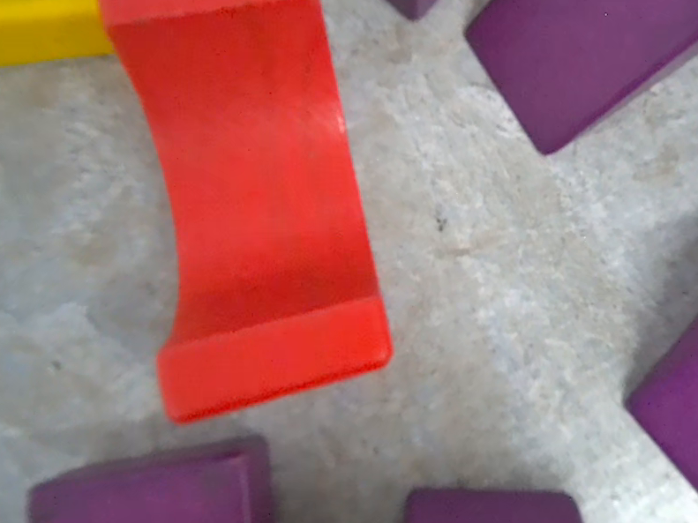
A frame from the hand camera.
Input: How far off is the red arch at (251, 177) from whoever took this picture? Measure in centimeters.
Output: 10
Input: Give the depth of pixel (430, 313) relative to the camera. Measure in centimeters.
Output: 11
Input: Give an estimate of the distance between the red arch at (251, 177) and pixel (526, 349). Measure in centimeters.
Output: 5
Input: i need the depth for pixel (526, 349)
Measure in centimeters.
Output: 10
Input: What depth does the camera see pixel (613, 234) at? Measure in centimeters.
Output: 10
